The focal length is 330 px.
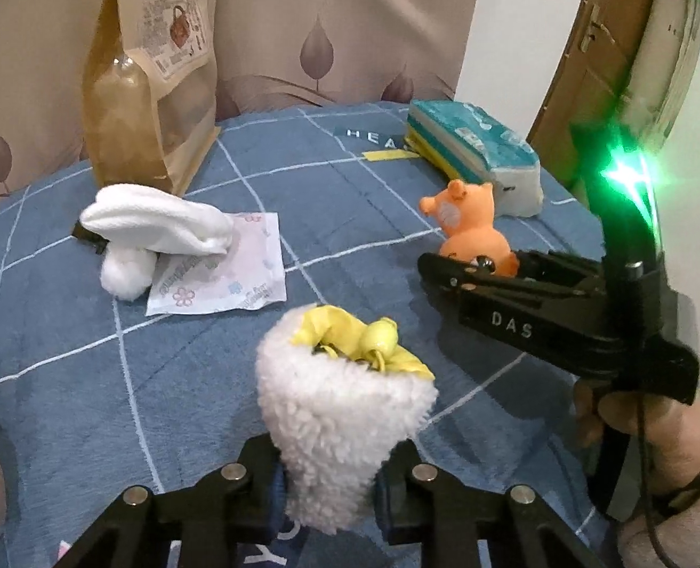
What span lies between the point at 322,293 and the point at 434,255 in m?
0.075

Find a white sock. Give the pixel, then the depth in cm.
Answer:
(157,223), 14.1 cm

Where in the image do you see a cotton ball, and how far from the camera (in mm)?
(126, 270), 158 mm

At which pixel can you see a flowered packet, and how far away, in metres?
[226,279], 0.188 metres

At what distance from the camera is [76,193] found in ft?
0.790

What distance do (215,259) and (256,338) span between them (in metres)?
0.058

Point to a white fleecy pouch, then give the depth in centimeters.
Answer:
(339,411), 7.9 centimeters

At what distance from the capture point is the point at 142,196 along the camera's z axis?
13.7 cm

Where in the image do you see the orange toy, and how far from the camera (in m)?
(467, 220), 0.199 m

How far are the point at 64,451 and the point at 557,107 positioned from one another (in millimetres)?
1145

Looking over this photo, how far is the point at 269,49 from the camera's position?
0.336m

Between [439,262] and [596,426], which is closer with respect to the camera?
[596,426]

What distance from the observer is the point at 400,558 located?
4.26 inches

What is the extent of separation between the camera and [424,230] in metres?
0.268

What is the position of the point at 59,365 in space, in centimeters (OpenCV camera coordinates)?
(-17.5, 4.4, 13.5)

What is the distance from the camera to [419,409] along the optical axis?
8.8cm

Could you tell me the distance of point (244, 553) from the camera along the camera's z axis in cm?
10.1

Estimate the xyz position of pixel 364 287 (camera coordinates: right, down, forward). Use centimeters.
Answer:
(0.9, 0.2, 21.4)

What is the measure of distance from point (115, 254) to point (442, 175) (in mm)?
324

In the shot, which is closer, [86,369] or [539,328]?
[539,328]

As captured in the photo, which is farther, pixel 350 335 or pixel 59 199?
pixel 59 199

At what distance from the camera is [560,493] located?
135 millimetres
